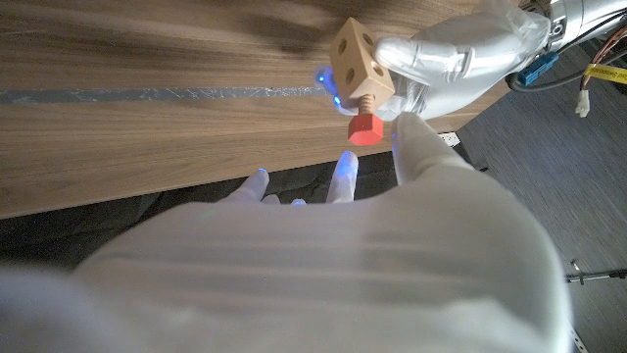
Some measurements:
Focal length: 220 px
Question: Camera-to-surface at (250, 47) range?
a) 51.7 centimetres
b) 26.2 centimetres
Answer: b)

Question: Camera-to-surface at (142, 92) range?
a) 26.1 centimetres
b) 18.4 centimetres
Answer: a)

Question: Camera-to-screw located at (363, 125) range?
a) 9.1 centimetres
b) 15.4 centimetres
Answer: b)

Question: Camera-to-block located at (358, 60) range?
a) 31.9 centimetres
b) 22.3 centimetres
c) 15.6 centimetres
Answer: c)

